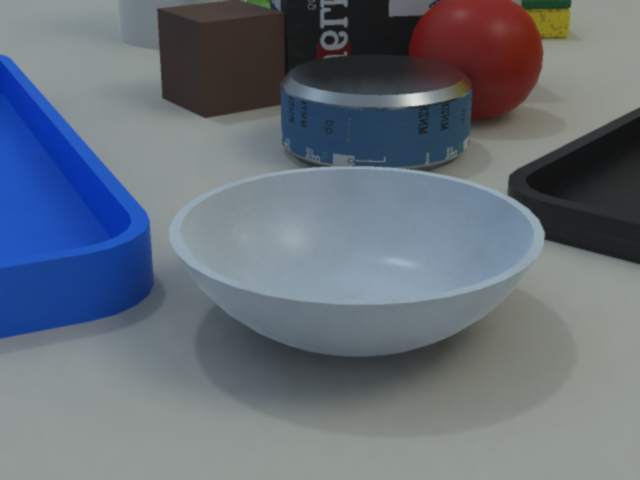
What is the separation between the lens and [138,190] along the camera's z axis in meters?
0.44

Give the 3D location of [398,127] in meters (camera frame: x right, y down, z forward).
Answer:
(0.032, -0.046, 0.443)

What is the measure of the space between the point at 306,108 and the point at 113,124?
122mm

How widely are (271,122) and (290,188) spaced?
174 millimetres

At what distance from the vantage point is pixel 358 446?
264mm

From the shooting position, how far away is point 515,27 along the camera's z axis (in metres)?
0.50

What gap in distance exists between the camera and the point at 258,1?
71.3 centimetres

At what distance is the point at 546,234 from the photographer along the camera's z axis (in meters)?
0.39

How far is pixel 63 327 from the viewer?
32.4 cm

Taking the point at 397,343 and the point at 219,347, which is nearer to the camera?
the point at 397,343

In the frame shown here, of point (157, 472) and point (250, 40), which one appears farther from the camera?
point (250, 40)

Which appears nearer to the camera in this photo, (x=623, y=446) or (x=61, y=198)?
(x=623, y=446)

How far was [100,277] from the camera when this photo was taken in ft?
1.06

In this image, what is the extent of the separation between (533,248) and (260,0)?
0.46 metres

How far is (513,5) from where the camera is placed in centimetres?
51.2

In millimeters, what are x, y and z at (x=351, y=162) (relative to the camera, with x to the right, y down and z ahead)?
(13, -32, 449)

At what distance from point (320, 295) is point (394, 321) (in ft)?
0.21
